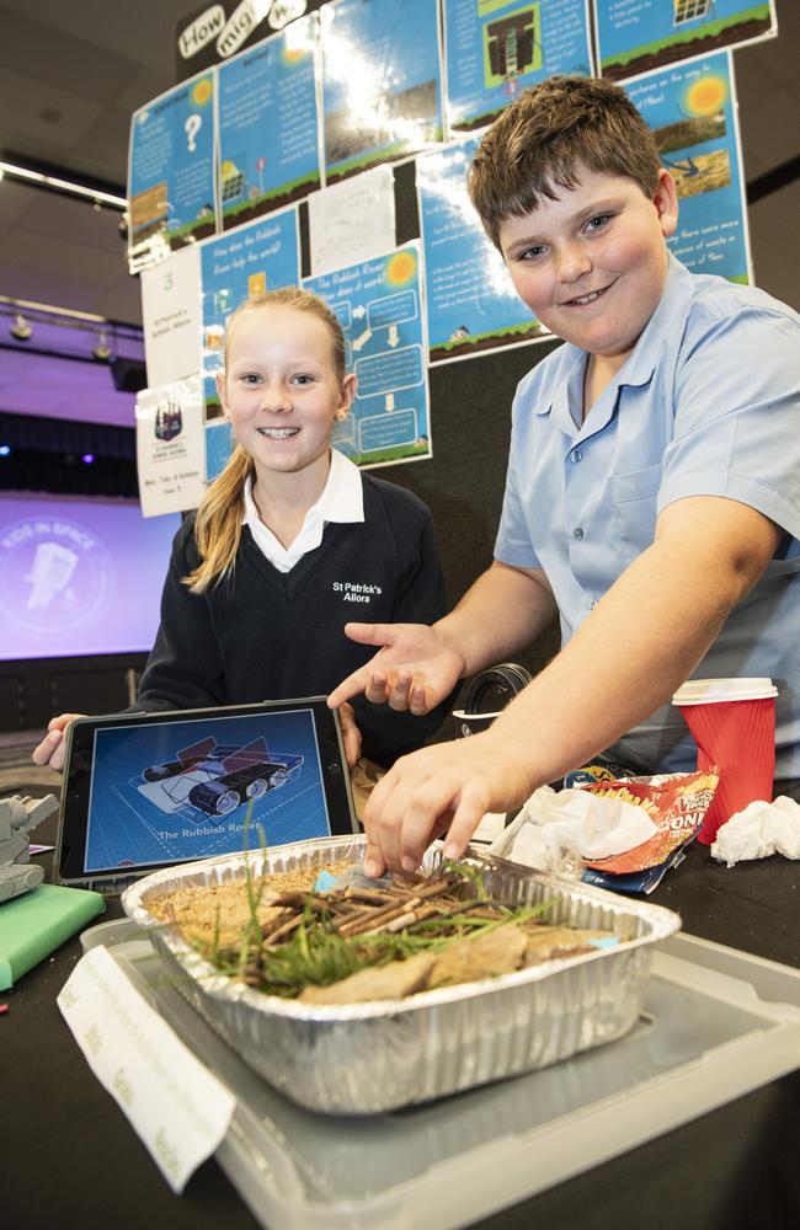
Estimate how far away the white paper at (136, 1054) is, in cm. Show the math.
Endpoints: (79, 960), (211, 1156)
True span ≈ 12.2 cm
Span in pixels = √((211 - 79)² + (1156 - 960)²) = 236 px
Focal length ≈ 900 px
Depth = focal length · true span / span in pixels = 900 · 12.2 / 236 = 46.5 cm
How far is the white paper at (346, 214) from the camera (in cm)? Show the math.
Endpoints: (391, 166), (312, 276)
True span ≈ 29.8 cm
Span in pixels = √((391 - 312)² + (276 - 166)²) = 135 px
Depth = focal length · true span / span in pixels = 900 · 29.8 / 135 = 198.7 cm
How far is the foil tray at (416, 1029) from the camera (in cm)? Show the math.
Endpoints: (187, 1001), (676, 917)
True span ≈ 24.7 cm
Span in pixels = √((676 - 187)² + (1001 - 917)²) = 496 px
Depth = focal length · true span / span in pixels = 900 · 24.7 / 496 = 44.8 cm
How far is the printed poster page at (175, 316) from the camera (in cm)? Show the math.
Endpoints: (169, 256), (175, 382)
True span ≈ 33.2 cm
Span in pixels = √((175 - 169)² + (382 - 256)²) = 126 px
Depth = focal length · true span / span in pixels = 900 · 33.2 / 126 = 237.1 cm
